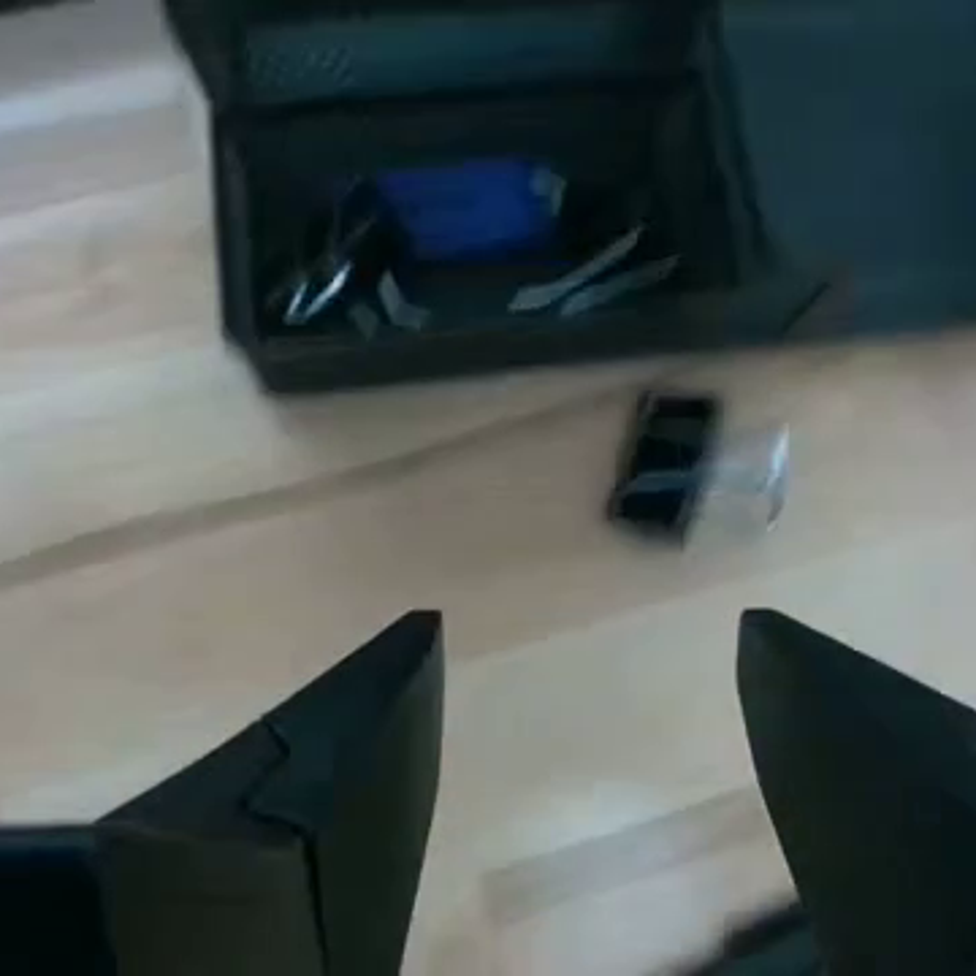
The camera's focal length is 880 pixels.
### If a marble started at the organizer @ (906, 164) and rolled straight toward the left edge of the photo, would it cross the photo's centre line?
yes

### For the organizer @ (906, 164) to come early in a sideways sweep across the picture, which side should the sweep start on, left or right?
right

